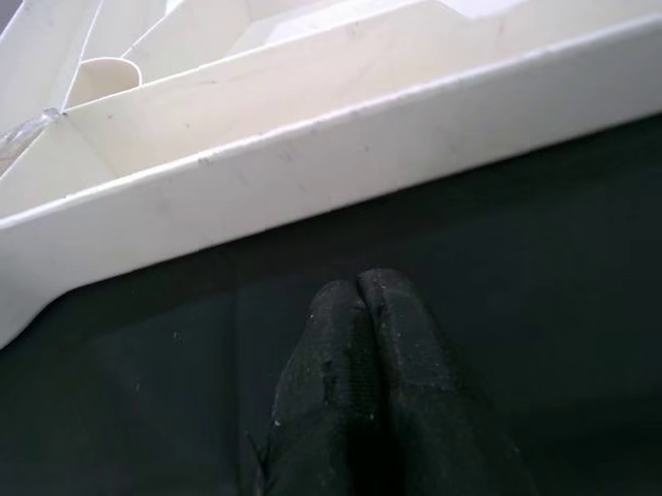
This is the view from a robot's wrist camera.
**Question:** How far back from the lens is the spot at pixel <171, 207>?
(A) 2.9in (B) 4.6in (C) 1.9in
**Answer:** (B)

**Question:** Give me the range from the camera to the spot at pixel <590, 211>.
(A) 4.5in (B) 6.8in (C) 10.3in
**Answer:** (A)

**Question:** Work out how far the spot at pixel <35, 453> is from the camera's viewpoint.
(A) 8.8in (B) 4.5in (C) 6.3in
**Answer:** (B)

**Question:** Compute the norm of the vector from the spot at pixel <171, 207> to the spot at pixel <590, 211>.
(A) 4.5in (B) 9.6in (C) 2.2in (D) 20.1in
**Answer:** (A)

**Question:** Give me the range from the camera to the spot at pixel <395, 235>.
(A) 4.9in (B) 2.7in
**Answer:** (A)

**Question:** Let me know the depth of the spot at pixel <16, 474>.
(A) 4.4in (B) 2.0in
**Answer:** (A)

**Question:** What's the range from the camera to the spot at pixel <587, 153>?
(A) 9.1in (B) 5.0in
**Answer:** (B)

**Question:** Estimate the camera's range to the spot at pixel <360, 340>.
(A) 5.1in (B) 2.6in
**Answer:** (B)

